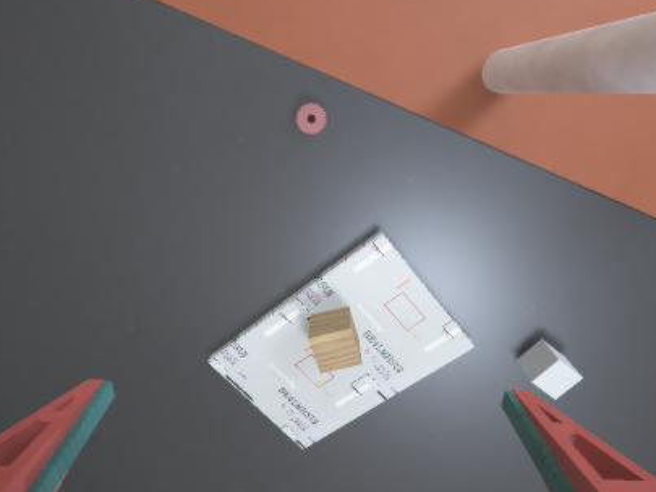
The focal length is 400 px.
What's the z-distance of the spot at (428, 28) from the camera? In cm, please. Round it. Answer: 87
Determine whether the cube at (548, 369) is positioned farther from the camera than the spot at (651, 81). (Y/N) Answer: N
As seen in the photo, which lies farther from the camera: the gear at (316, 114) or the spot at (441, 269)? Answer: spot at (441, 269)
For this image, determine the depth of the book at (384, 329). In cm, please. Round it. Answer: 37
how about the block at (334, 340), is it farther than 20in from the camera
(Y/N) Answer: N
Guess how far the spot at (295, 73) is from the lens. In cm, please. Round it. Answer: 30
